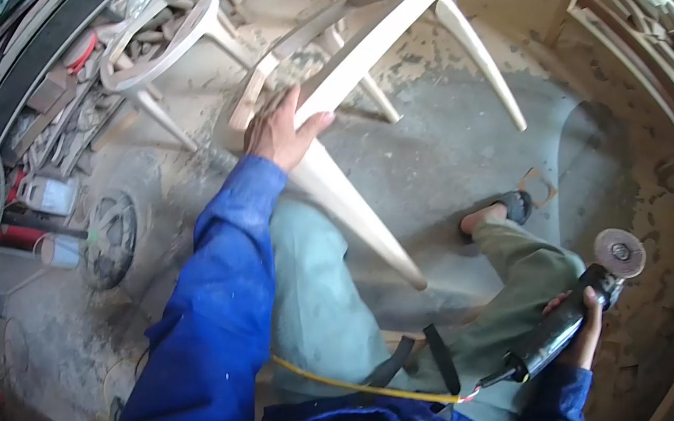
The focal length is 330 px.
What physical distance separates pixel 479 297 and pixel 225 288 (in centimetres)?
78.4

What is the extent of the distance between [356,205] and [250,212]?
0.216 m

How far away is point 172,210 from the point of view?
117.7cm

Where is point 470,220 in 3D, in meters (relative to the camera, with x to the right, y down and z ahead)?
(0.371, 0.020, 0.858)

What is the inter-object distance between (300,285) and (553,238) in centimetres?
83.3

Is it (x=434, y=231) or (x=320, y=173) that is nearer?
(x=320, y=173)

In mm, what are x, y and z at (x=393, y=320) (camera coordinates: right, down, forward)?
(174, 331, 937)

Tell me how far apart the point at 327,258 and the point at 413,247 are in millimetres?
515

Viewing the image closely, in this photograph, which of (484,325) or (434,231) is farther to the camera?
(434,231)

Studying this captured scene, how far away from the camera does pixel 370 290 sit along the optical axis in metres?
0.964

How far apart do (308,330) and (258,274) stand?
12.6 cm

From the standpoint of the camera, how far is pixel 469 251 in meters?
0.910

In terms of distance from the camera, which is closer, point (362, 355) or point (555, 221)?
point (362, 355)

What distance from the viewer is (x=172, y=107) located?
138.1 cm

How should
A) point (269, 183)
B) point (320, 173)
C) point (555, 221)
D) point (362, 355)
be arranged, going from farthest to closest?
point (555, 221) → point (320, 173) → point (362, 355) → point (269, 183)

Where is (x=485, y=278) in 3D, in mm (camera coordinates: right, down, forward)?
(444, 190, 883)

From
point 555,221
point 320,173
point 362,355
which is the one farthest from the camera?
point 555,221

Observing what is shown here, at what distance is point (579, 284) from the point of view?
0.403 m

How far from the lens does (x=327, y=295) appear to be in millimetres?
470

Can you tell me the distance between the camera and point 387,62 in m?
1.142

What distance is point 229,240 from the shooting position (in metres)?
0.342

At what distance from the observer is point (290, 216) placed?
517mm

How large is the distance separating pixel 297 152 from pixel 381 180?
0.653m
